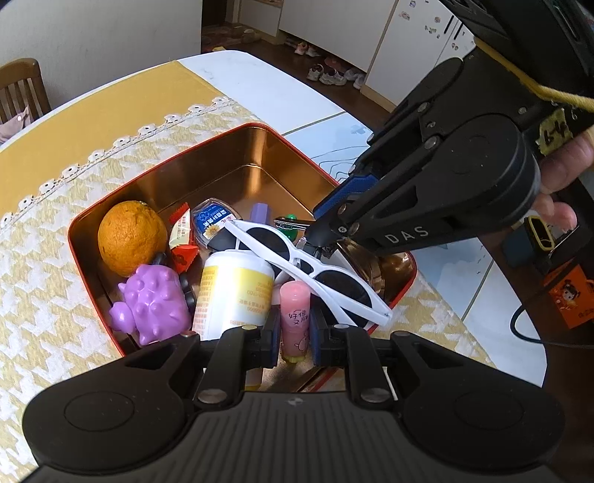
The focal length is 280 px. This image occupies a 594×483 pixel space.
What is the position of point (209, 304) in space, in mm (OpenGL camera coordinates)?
(-47, -31, -146)

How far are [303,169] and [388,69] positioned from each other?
74.23 inches

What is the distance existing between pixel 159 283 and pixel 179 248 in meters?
0.04

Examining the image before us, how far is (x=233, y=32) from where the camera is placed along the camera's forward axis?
79.47 inches

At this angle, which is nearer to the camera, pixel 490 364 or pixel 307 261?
pixel 307 261

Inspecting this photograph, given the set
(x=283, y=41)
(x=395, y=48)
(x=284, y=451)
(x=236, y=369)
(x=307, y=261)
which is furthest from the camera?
(x=283, y=41)

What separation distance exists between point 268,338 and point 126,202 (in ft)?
0.46

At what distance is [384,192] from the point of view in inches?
4.76

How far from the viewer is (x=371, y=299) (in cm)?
15.1

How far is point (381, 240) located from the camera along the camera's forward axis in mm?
116

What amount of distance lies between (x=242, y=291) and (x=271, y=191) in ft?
0.44

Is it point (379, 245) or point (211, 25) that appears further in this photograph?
point (211, 25)

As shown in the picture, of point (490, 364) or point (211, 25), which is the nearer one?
point (490, 364)

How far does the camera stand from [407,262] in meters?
0.19

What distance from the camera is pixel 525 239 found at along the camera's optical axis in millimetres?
1111

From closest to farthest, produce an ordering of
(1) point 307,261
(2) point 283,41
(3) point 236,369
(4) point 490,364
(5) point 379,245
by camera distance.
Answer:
(3) point 236,369
(5) point 379,245
(1) point 307,261
(4) point 490,364
(2) point 283,41

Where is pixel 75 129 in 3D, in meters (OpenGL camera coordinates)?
(-0.296, 0.160, -0.262)

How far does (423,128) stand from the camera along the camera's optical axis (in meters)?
0.11

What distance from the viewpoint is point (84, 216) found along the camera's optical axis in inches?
5.99

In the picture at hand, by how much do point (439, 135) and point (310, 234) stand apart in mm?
105

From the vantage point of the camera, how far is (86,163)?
0.793 ft

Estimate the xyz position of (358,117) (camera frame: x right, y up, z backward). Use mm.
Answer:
(418, 852, -1653)

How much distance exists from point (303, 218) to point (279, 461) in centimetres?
22.3
